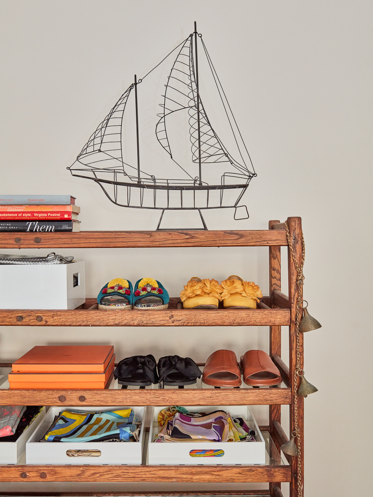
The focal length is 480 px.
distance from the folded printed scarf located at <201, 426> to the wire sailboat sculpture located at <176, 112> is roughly 3.0 ft
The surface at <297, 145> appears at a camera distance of 4.8 ft.
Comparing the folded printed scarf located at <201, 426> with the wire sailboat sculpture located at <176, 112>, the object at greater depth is the wire sailboat sculpture.
